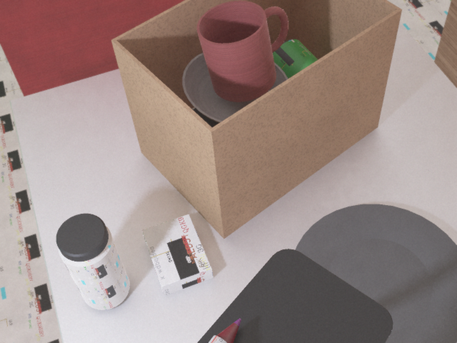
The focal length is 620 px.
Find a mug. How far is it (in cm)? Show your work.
Pixel: (244, 58)
Opposite edges: (201, 43), (273, 57)
Apparent size = √((273 − 201)² + (57 − 43)²) = 73 px
Physical size ≈ 9.4 cm
Depth = focal length × physical size / apparent size = 620 × 9.4 / 73 = 79.8 cm
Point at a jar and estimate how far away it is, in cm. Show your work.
Pixel: (93, 261)
Opposite edges: (70, 273), (117, 249)
Apparent size = √((117 − 70)² + (273 − 249)²) = 53 px
Physical size ≈ 5.9 cm
Depth = focal length × physical size / apparent size = 620 × 5.9 / 53 = 69.0 cm
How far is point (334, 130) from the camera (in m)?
0.849
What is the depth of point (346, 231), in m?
0.820
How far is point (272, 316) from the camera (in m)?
0.519
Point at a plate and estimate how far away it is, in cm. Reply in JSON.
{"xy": [392, 266], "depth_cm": 79.1}
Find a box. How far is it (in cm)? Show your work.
Pixel: (177, 254)
Opposite edges: (166, 221), (189, 286)
Apparent size = √((189 − 166)² + (286 − 221)²) = 69 px
Physical size ≈ 9.3 cm
Depth = focal length × physical size / apparent size = 620 × 9.3 / 69 = 83.6 cm
